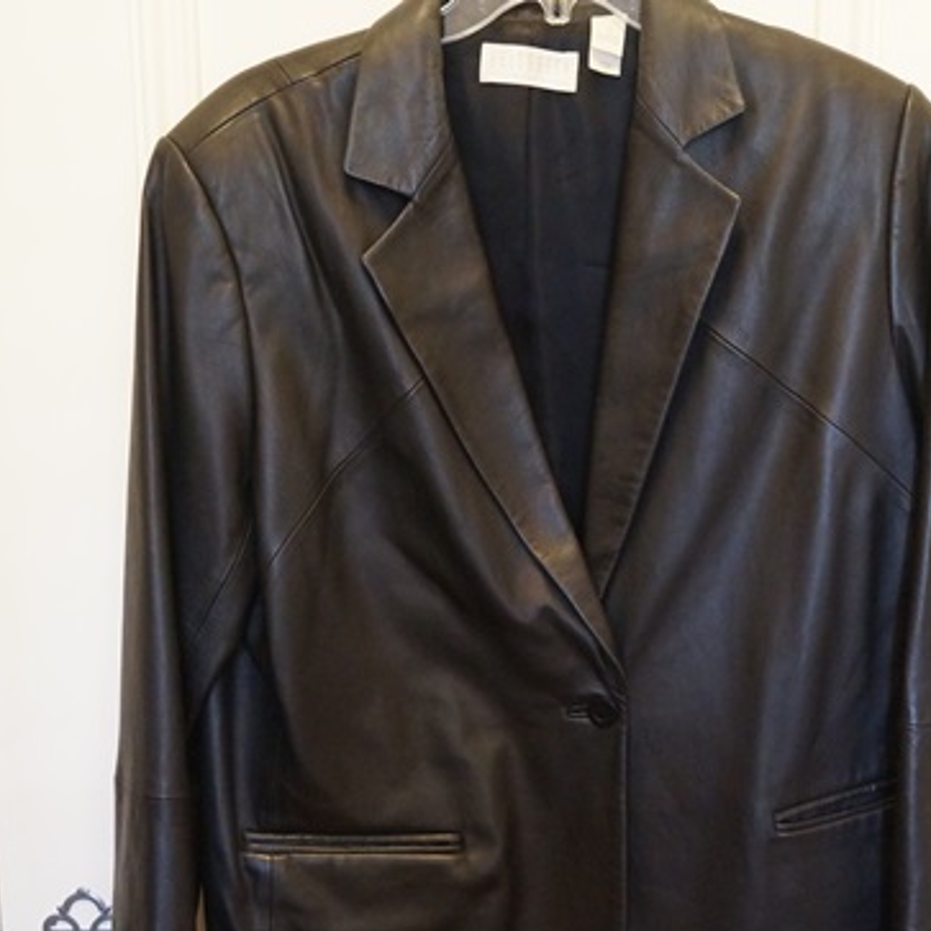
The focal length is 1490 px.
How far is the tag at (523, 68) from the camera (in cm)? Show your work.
Edge pixels: (479, 61), (578, 73)
Physical span ≈ 6.3 cm
Span in the image = √((578 - 479)² + (73 - 61)²) = 100 px
Distance from the camera = focal length × physical span / span in the image = 1490 × 6.3 / 100 = 93.9 cm
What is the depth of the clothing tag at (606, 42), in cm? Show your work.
Edge pixels: (610, 14), (605, 75)
Physical span ≈ 3.9 cm
Span in the image = √((610 - 605)² + (75 - 14)²) = 61 px
Distance from the camera = focal length × physical span / span in the image = 1490 × 3.9 / 61 = 95.3 cm
